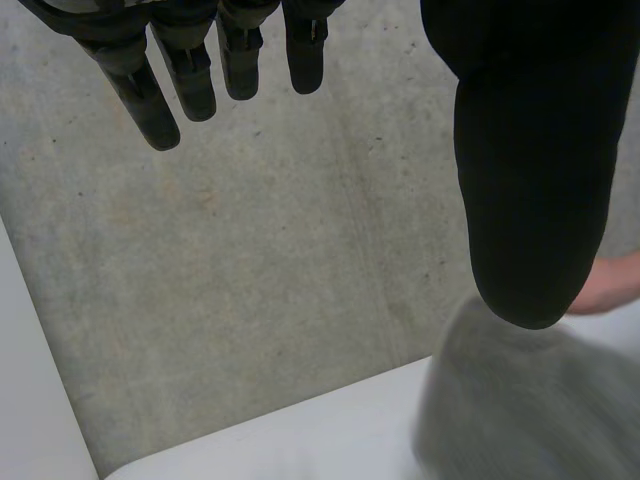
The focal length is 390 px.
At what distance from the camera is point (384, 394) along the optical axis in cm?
68.7

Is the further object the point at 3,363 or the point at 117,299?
the point at 117,299

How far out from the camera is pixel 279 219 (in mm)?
701

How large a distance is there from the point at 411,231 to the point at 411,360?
250 mm

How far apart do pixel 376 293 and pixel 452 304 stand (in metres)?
0.156

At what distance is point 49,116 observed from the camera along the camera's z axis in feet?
2.062

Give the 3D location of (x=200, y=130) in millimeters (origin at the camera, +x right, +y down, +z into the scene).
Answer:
(-206, -193, 668)

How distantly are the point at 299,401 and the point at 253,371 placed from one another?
0.104 m

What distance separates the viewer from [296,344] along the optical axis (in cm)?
72.1

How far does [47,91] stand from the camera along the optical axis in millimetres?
625

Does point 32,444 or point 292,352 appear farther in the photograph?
point 292,352

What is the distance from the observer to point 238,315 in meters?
0.701

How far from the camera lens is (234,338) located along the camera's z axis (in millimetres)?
703

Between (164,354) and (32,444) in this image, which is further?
(164,354)

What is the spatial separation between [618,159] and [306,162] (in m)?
0.645

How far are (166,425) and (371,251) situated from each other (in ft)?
1.588

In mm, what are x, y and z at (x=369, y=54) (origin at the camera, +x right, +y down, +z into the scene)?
(87, -340, 704)

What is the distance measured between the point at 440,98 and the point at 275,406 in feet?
2.131

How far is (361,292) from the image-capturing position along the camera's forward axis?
733 mm

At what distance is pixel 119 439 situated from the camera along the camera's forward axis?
685 millimetres

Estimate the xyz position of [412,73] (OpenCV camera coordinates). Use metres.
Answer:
(0.168, -0.313, 0.719)
